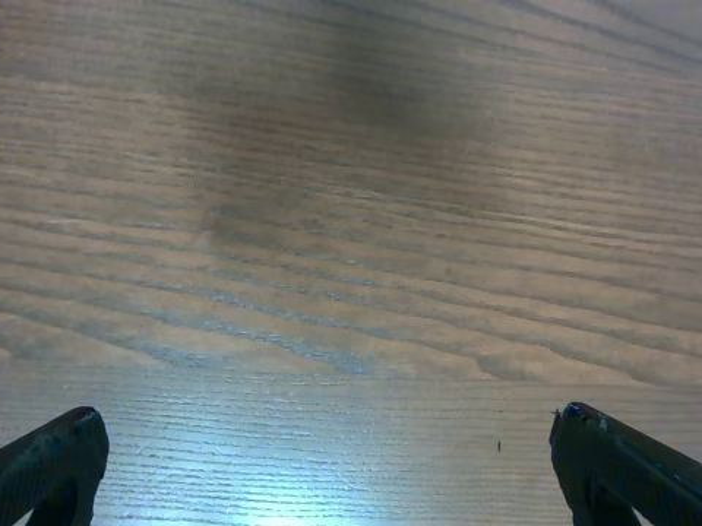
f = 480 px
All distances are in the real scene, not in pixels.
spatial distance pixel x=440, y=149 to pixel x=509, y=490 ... 19.3 cm.
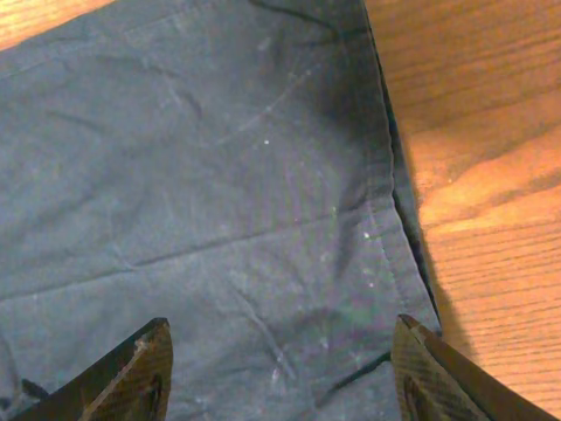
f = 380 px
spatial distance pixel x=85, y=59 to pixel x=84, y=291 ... 14.5 cm.
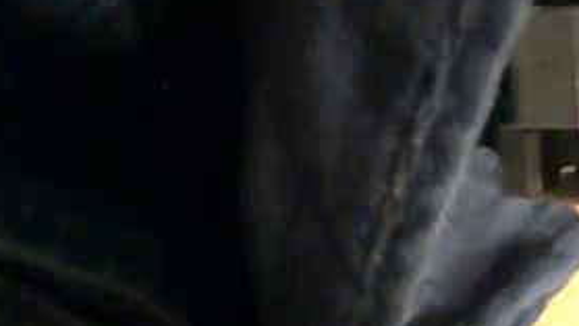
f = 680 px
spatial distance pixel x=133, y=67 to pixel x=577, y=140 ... 12.3 cm.
